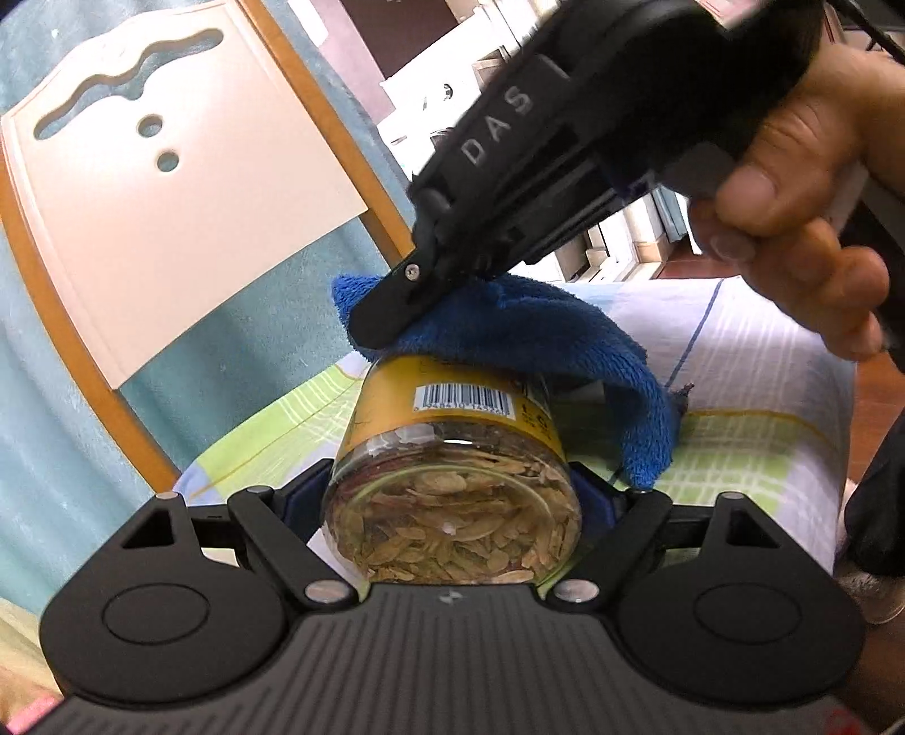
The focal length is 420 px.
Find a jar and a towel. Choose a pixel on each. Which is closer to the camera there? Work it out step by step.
Jar: at (451, 485), depth ≈ 10.8 cm
Towel: at (510, 323), depth ≈ 14.1 cm
Comparison: 10.8 < 14.1
Closer to the camera: jar
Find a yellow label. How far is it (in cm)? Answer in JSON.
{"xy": [410, 389], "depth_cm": 12.8}
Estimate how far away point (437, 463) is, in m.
0.106
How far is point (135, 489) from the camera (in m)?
0.367
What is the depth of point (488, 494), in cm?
10.9
